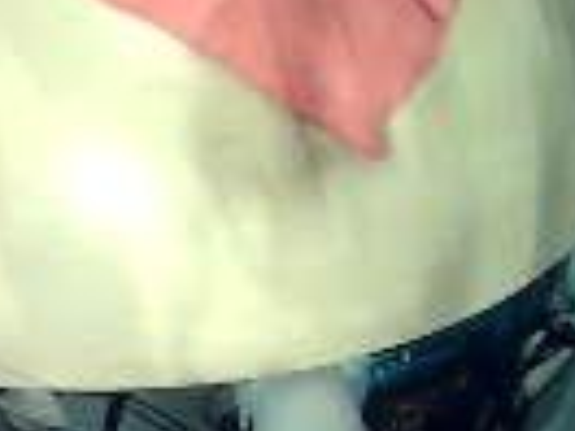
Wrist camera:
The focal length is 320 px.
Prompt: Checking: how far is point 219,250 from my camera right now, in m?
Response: 0.218 m

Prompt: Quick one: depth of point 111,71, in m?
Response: 0.161 m

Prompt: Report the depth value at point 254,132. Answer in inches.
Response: 7.8 in

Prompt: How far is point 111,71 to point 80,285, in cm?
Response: 15.4 cm

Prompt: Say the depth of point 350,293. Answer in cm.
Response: 25.6 cm

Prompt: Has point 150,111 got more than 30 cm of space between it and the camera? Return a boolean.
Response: false

